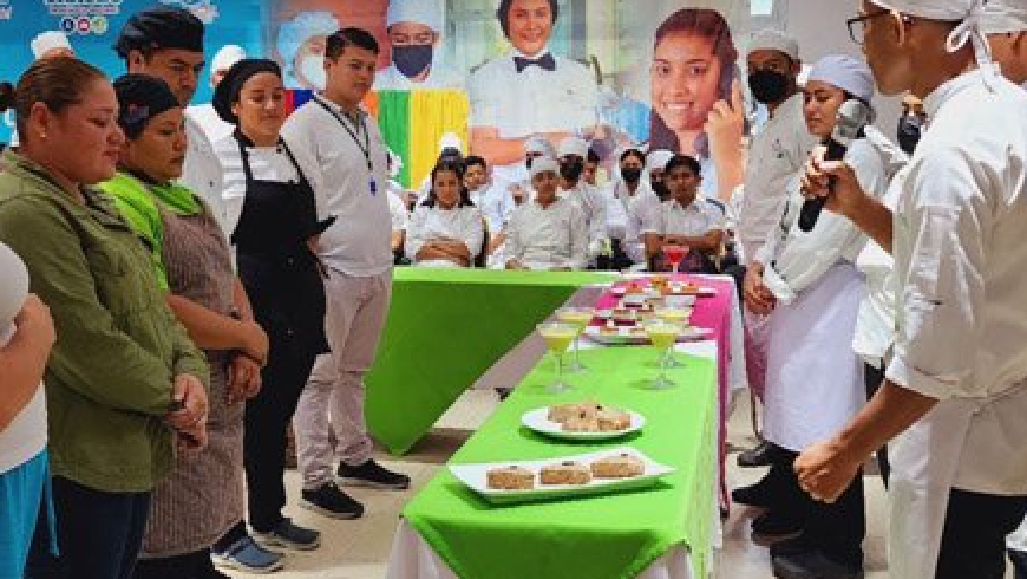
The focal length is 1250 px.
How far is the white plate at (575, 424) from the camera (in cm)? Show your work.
Edges: (520, 422), (645, 422)
Real size ≈ 22.7 cm
Size in pixels = 645 - 520 = 125 px
Depth = focal length * real size / size in pixels = 1250 * 22.7 / 125 = 227.0 cm
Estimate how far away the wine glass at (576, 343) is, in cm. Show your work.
Edges: (577, 306), (566, 373)
Real size ≈ 15.5 cm
Size in pixels = sqrt((577 - 566)^2 + (373 - 306)^2) = 68 px
Depth = focal length * real size / size in pixels = 1250 * 15.5 / 68 = 284.9 cm
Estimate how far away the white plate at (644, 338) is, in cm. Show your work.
Edges: (585, 335), (712, 335)
Real size ≈ 32.0 cm
Size in pixels = 712 - 585 = 127 px
Depth = focal length * real size / size in pixels = 1250 * 32.0 / 127 = 315.0 cm
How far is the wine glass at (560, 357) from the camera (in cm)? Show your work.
Edges: (557, 321), (557, 393)
Real size ≈ 15.2 cm
Size in pixels = 393 - 321 = 72 px
Depth = focal length * real size / size in pixels = 1250 * 15.2 / 72 = 263.9 cm
